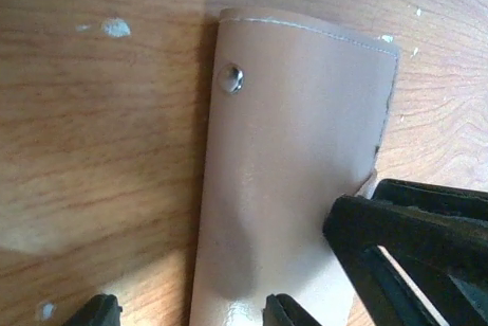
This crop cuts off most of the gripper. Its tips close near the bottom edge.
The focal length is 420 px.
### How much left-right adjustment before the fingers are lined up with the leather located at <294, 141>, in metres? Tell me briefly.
Approximately 0.026 m right.

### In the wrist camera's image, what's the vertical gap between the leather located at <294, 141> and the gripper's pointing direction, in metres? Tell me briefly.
The leather located at <294, 141> is 0.034 m up.

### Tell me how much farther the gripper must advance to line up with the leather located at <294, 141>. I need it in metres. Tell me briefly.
Something like 0.026 m.

